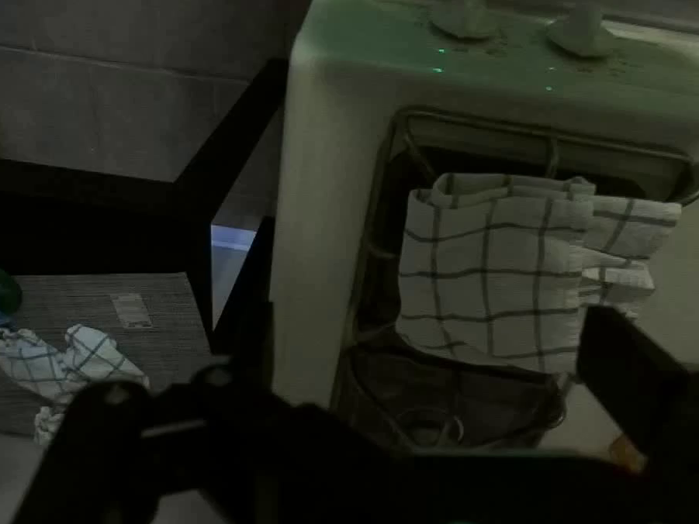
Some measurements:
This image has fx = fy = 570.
### Tell me if the spot at pixel (652,514) is farther away than the spot at pixel (518,174).
[A] Yes
[B] No
B

### Estimate the distance that separates the spot at pixel (570,178) and the spot at pixel (652,514).
[A] 13.2 cm
[B] 18.6 cm
[C] 26.1 cm
[D] 36.8 cm
D

### I want to know how far the spot at pixel (570,178) is from the camera.
[A] 80.9 cm
[B] 10.6 cm
[C] 20.9 cm
[D] 41.1 cm
D

### Who is nearer to the camera, the spot at pixel (375,91) or the spot at pixel (503,398)?
[A] the spot at pixel (503,398)
[B] the spot at pixel (375,91)
B

### For this image, determine the depth of the spot at pixel (412,39).
[A] 41.3 cm
[B] 80.5 cm
A

